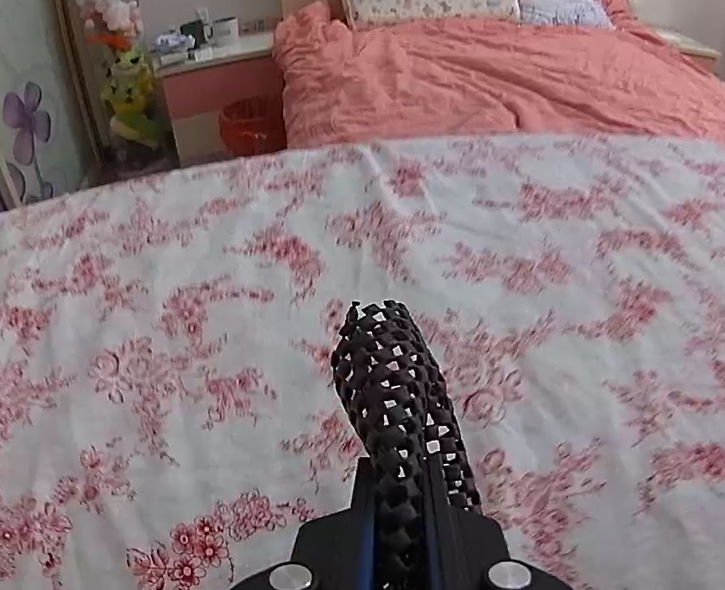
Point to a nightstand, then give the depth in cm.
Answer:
[217,82], 170.9 cm

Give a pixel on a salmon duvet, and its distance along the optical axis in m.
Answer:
[532, 73], 1.335 m

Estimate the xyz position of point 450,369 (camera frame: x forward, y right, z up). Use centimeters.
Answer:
(21.9, 3.7, -3.1)

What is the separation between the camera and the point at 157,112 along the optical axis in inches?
75.25

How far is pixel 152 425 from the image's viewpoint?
0.669ft

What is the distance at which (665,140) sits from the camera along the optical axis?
401mm

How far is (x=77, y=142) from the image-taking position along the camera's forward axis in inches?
74.24

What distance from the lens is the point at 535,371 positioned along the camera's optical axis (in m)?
0.21

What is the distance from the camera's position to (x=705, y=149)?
1.297 ft

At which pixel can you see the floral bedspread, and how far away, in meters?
(58, 384), 0.223 meters

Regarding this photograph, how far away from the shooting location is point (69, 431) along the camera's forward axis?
20.2 cm

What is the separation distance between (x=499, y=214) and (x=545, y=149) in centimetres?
10.8

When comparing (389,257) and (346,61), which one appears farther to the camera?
(346,61)

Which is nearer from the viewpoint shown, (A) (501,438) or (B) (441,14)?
(A) (501,438)

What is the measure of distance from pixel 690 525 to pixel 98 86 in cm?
229.5

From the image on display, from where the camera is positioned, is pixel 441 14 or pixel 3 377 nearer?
pixel 3 377

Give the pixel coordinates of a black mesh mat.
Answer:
(399,402)

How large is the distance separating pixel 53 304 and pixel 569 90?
131.1 cm

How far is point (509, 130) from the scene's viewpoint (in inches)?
39.06

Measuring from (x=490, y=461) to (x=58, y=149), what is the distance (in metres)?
2.02

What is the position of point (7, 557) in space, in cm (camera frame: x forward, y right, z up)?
(15.5, -14.2, -9.7)
